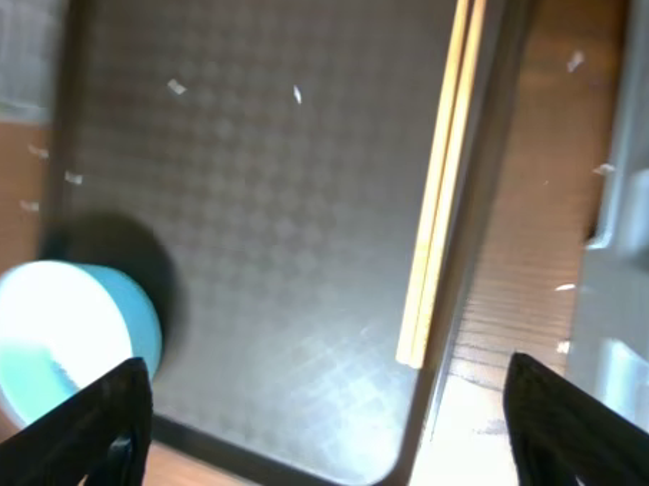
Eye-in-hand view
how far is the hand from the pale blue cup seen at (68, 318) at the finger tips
30.8 centimeters away.
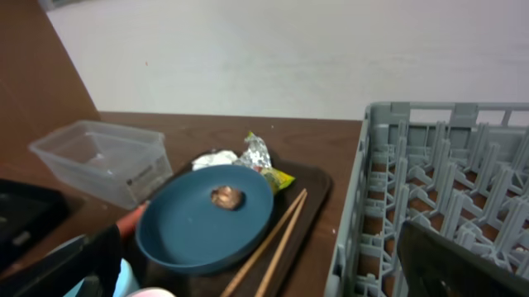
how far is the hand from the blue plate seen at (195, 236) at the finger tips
34.6 centimeters away.
